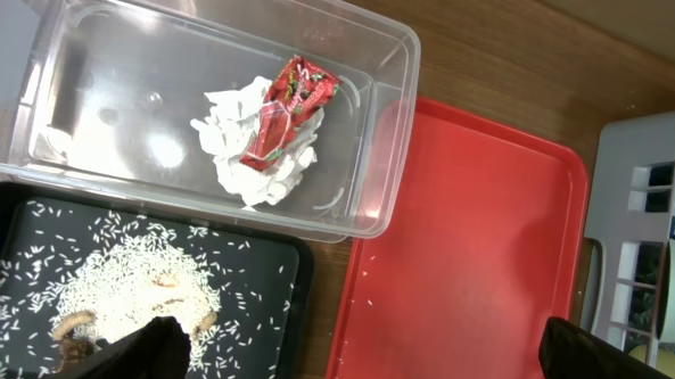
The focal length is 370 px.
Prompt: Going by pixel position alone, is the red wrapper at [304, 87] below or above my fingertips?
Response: The red wrapper at [304, 87] appears above the fingertips in the shot.

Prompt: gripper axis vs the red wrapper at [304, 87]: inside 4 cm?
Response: nope

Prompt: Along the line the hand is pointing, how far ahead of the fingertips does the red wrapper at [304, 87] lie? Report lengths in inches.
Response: It's 12 in.

